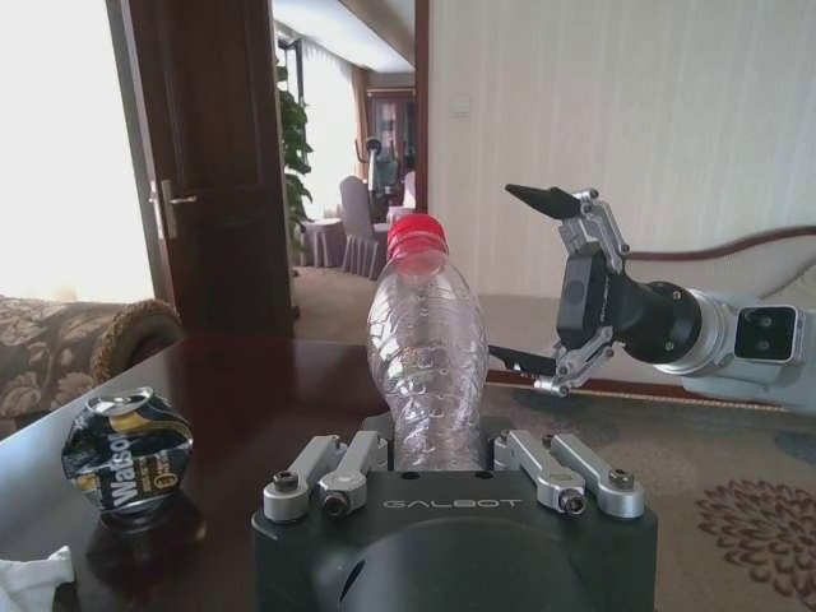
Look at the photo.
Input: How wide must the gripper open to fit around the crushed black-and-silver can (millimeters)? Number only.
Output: 122
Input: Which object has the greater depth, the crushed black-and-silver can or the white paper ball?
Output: crushed black-and-silver can
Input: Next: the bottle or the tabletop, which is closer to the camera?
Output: bottle
